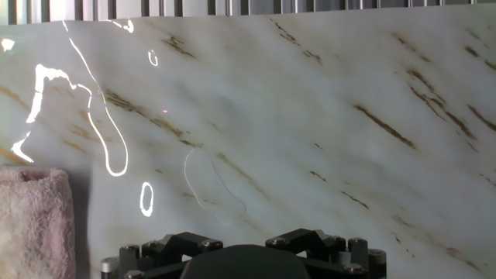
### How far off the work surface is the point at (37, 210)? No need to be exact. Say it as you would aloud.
thirty-eight millimetres

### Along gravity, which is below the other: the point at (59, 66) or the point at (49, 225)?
the point at (59, 66)

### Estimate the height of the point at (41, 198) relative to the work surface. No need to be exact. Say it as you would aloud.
forty millimetres

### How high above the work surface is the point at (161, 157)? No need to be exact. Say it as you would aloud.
zero millimetres

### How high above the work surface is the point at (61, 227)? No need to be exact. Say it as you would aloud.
twenty-two millimetres

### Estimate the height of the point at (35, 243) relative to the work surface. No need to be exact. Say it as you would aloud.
thirty-five millimetres

